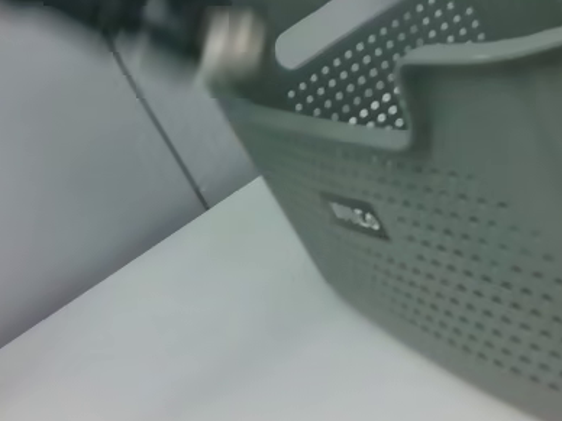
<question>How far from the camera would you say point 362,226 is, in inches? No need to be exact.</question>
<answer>about 16 inches</answer>
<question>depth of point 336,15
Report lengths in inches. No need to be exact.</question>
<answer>about 34 inches</answer>
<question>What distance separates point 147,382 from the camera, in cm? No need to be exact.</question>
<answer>about 59 centimeters</answer>
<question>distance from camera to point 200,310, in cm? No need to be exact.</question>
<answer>about 64 centimeters</answer>
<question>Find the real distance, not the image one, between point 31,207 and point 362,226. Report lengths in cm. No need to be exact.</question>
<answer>about 45 centimeters</answer>
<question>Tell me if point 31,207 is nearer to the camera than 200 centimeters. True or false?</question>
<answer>true</answer>
